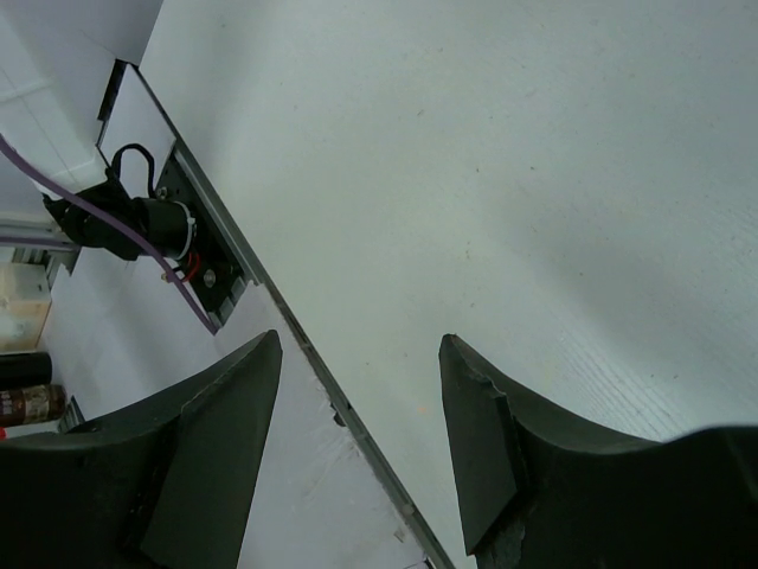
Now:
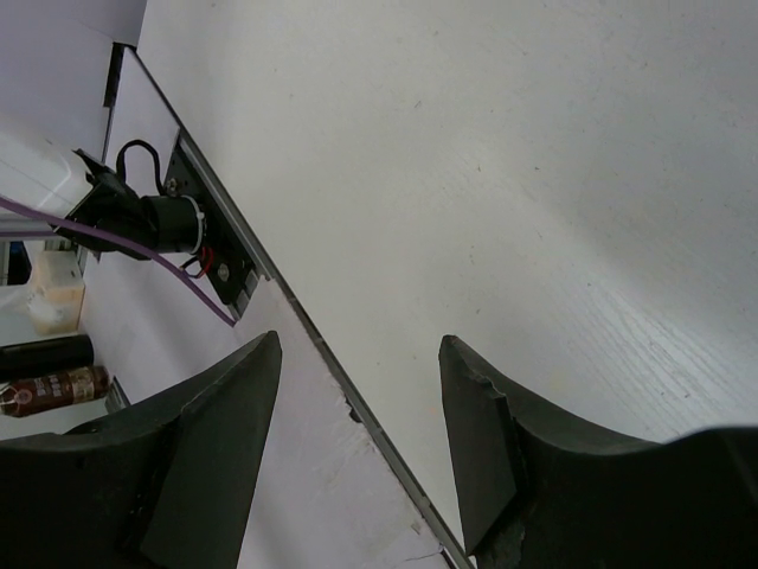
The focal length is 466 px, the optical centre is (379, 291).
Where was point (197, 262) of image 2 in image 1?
[180, 270]
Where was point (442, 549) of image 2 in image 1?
[425, 558]
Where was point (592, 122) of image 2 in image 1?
[585, 126]
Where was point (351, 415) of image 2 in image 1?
[335, 419]
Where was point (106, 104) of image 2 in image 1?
[100, 117]
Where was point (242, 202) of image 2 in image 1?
[235, 208]
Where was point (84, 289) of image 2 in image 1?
[50, 304]
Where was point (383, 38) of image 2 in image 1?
[389, 54]
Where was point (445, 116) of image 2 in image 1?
[447, 123]
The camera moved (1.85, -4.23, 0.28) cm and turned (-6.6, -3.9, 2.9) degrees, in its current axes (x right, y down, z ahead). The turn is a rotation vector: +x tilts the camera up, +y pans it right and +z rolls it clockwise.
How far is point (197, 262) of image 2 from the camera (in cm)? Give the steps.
In image 1: (180, 270)
Lens distortion: small
Corrected for the turn = (180, 270) rotated by (6.6, 3.9, -2.9) degrees = (213, 226)
Disparity in y = 226 − 262 = -36 px
Pixels from centre = 226 − 291 = -65 px
Depth = (focal length × move down − pixels from centre × move ahead) / disparity = (466 × (-4.23) − (-65) × 0.28) / (-36) = (-1971.18 − (-18.2)) / (-36) = -1952.98 / (-36) = 54.2 cm
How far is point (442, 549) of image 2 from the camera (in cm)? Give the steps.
In image 1: (425, 558)
Lens distortion: small
Corrected for the turn = (425, 558) rotated by (6.6, 3.9, -2.9) degrees = (465, 490)
Disparity in y = 490 − 549 = -59 px
Pixels from centre = 490 − 291 = 199 px
Depth = (focal length × move down − pixels from centre × move ahead) / disparity = (466 × (-4.23) − 199 × 0.28) / (-59) = (-1971.18 − 55.72) / (-59) = -2026.9 / (-59) = 34.4 cm
